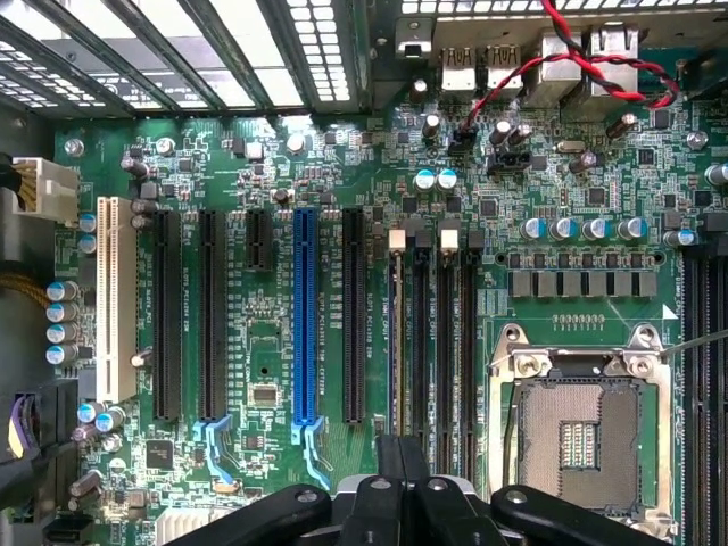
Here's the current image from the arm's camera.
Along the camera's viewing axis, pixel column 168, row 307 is 0.193 m out.
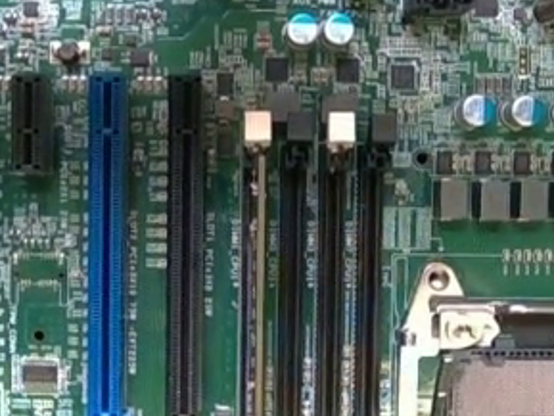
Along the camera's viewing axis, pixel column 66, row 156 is 0.201 m out.
